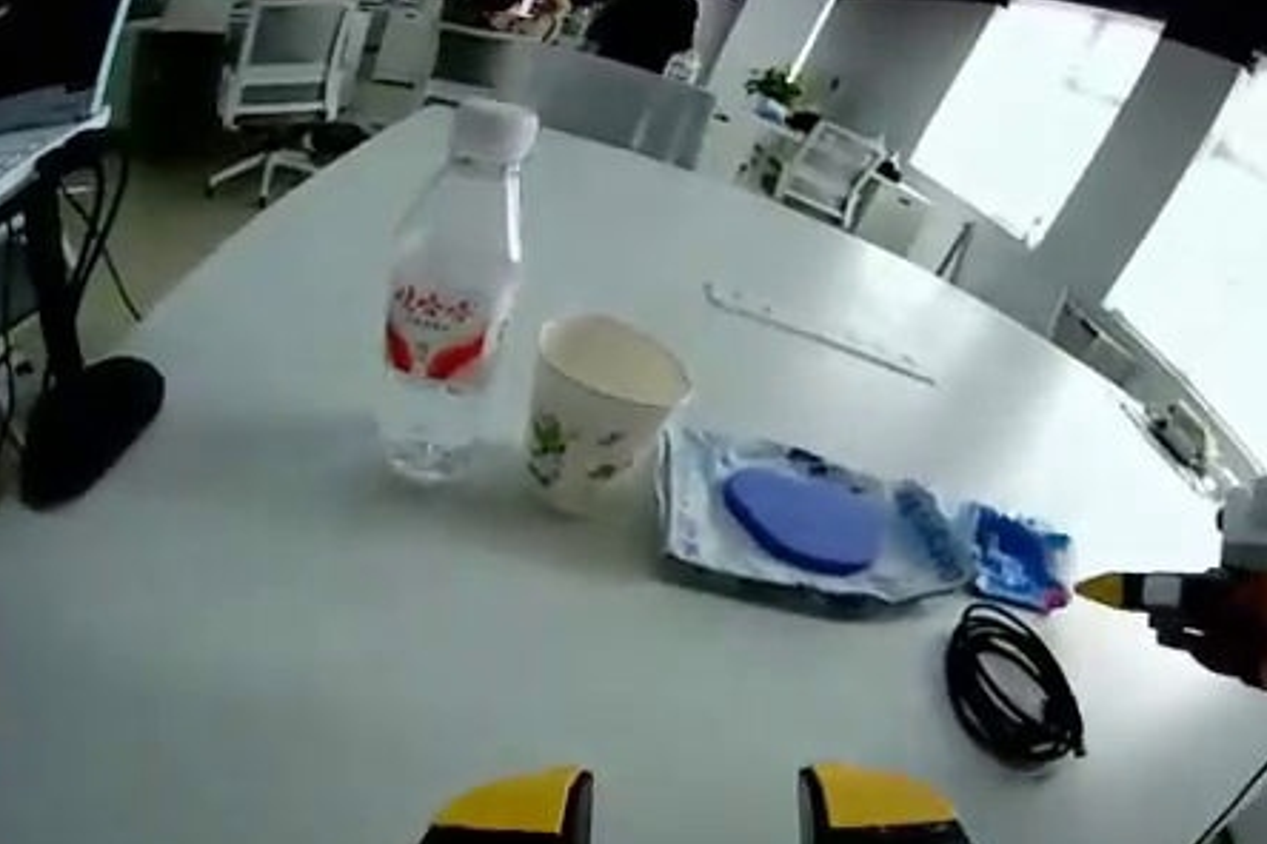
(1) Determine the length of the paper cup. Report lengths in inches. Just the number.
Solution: 3.6
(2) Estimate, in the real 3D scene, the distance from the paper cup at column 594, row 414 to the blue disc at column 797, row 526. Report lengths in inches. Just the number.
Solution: 5.7
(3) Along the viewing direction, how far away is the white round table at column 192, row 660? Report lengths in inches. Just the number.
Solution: 6.4
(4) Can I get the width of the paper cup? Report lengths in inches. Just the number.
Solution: 2.5
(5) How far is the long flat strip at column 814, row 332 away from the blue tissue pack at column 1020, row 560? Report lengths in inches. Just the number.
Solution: 12.4
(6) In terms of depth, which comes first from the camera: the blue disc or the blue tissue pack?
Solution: blue disc
